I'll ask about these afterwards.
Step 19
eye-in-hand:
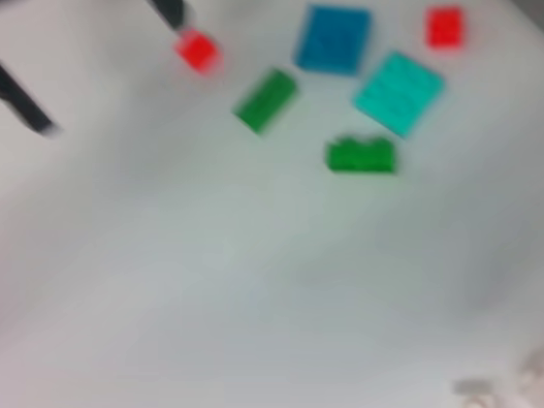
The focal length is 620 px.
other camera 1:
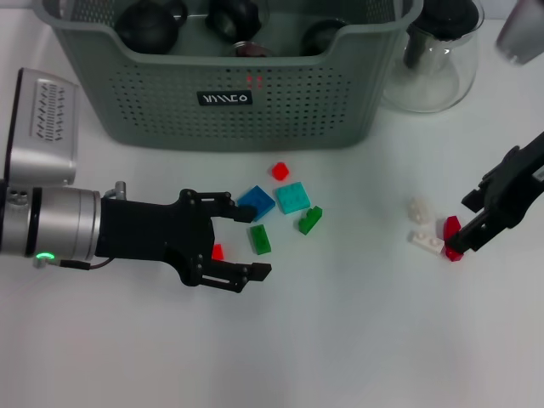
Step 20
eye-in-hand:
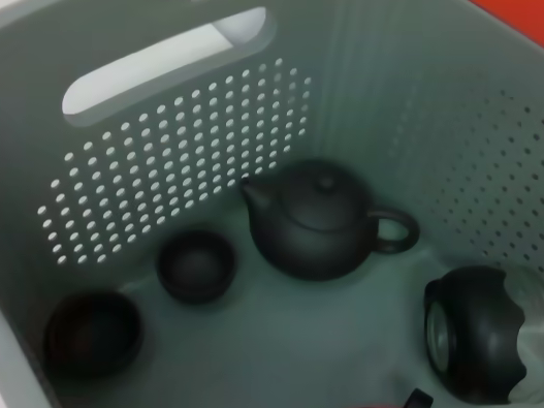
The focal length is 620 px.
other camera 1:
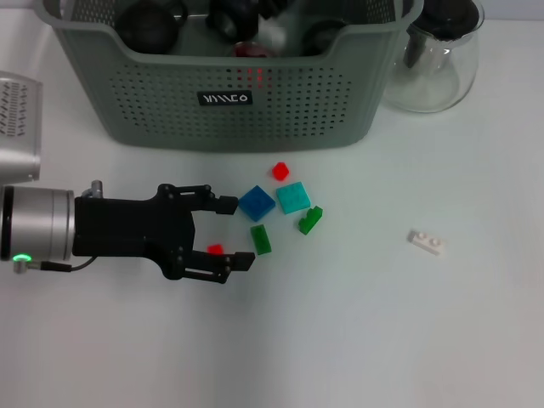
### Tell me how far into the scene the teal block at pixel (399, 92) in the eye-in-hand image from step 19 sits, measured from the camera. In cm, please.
29.0 cm

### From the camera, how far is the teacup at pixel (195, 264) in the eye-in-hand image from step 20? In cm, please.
37.3 cm

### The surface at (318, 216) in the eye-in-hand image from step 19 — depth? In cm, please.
29.4 cm

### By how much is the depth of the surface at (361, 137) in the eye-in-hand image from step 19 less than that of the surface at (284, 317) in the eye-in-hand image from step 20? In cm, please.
6.8 cm

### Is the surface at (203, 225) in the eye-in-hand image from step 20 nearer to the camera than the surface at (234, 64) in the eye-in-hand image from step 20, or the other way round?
the surface at (234, 64) in the eye-in-hand image from step 20

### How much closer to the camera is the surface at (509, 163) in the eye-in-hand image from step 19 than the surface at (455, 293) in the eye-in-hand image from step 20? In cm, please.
4.7 cm

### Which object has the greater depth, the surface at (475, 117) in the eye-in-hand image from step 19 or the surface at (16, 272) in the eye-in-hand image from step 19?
the surface at (16, 272) in the eye-in-hand image from step 19

